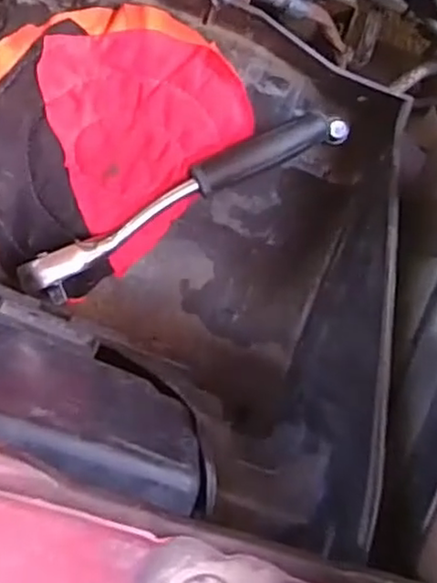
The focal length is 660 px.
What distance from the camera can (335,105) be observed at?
1.403 ft

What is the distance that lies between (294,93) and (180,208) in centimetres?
10.3

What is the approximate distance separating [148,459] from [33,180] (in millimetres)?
205

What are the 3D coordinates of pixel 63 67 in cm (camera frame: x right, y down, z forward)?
(-9.5, -13.7, 38.6)

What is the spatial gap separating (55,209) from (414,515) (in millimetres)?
247

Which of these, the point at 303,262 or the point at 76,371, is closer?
the point at 76,371

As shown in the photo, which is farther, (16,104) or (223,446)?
(16,104)

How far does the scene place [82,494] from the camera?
0.720 feet

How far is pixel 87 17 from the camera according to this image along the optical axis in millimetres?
386

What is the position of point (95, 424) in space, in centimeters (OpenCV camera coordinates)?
(-4.8, 4.9, 26.1)

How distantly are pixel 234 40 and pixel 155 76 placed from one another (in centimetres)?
5.6

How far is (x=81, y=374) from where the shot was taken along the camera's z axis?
31.1cm

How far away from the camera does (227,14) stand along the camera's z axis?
0.38m

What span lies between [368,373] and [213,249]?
5.57 inches

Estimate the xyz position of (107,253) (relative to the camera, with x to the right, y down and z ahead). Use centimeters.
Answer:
(-6.6, -2.4, 38.7)

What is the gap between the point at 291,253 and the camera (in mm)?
423

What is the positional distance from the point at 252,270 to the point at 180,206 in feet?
0.20

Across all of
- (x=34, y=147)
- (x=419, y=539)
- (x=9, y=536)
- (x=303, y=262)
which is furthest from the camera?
(x=303, y=262)

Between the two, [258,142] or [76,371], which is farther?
[258,142]

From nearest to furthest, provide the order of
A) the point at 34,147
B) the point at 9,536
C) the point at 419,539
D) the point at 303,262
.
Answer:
1. the point at 9,536
2. the point at 419,539
3. the point at 34,147
4. the point at 303,262

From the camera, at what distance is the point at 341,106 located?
425 millimetres

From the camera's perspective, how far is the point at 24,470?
0.694 ft

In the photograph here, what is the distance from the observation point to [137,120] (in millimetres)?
389
